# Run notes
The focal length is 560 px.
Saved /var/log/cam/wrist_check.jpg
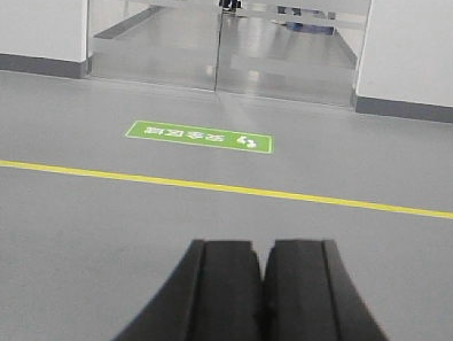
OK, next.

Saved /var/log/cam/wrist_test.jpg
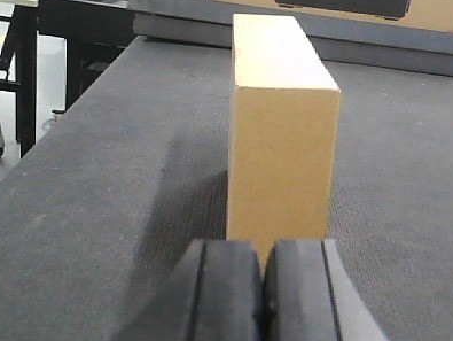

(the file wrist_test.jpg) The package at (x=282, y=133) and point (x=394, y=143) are 0.41 m apart.
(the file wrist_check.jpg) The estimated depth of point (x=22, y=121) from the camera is 2.91 m.
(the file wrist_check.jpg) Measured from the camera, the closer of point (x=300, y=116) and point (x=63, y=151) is point (x=63, y=151).
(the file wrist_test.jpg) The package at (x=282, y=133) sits 0.29 m from the camera.
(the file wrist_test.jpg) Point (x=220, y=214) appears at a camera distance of 0.46 m.
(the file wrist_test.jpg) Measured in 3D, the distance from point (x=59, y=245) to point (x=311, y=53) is 0.22 m.
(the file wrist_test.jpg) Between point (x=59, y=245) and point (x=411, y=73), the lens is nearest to point (x=59, y=245).
